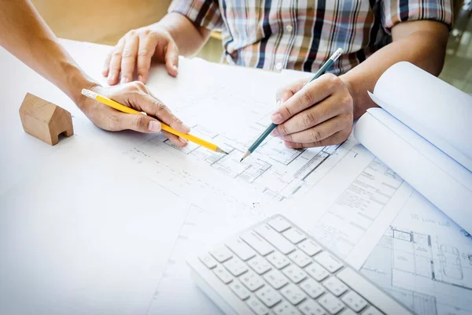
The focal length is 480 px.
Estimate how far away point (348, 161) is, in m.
0.523
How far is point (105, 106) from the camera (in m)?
0.546
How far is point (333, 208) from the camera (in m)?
0.460
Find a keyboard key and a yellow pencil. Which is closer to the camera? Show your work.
Keyboard key: at (275, 239), depth ≈ 41.0 cm
Yellow pencil: at (164, 125), depth ≈ 52.9 cm
Comparison: 41.0 < 52.9
Closer: keyboard key
